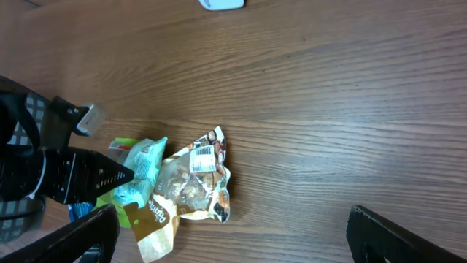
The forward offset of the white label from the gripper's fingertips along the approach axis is 0.27 m.
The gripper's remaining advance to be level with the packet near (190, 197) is 0.23 m.
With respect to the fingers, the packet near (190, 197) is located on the left.
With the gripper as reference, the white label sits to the left.
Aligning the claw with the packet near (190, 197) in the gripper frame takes 0.07 m left and 0.18 m down.
